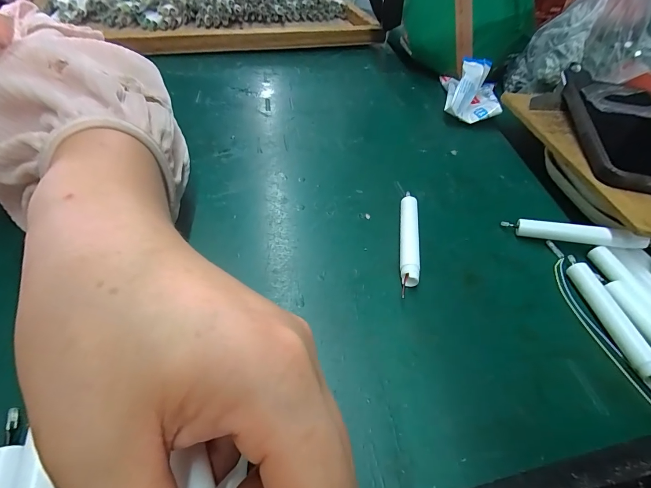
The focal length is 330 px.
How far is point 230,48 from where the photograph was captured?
464 mm

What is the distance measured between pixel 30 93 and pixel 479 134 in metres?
0.36

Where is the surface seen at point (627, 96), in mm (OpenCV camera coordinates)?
(415, -202, 457)

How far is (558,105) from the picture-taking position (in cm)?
32.8

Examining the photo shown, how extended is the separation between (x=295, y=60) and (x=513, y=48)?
282 millimetres

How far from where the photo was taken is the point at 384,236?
0.24m

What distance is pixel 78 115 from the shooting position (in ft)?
0.53

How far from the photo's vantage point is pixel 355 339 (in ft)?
0.62

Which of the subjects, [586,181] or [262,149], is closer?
[586,181]

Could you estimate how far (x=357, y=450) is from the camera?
15.1 centimetres

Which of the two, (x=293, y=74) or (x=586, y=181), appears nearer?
(x=586, y=181)

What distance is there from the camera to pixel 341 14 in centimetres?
58.5

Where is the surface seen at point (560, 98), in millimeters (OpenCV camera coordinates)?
(232, -143, 330)

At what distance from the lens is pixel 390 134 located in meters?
0.35

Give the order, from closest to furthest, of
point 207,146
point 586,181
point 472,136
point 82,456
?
point 82,456 → point 586,181 → point 207,146 → point 472,136

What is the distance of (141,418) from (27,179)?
153 millimetres

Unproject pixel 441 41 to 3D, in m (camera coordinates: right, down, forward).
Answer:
(0.143, -0.249, 0.416)

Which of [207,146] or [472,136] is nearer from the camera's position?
[207,146]

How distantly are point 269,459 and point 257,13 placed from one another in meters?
0.66

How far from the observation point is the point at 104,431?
7.6 cm

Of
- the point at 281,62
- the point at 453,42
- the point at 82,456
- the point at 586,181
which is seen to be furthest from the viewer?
the point at 281,62

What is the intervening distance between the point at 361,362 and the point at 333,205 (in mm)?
128

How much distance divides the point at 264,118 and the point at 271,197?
13.0 centimetres
